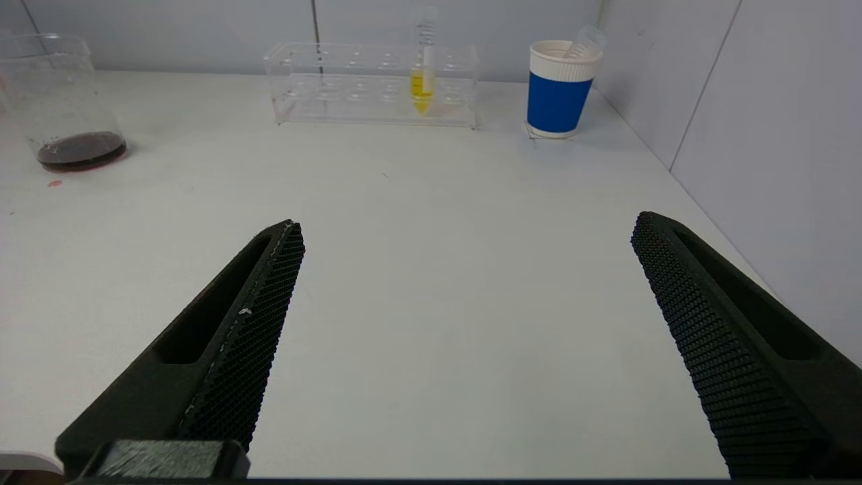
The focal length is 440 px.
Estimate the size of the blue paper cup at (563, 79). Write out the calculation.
Physical span: about 11.0 cm
Opposite edges: (561, 137), (566, 41)
Span in the image = sqrt((566 - 561)^2 + (137 - 41)^2) = 96 px
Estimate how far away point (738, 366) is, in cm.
8.1
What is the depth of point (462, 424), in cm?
22.9
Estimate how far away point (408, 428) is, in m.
0.226
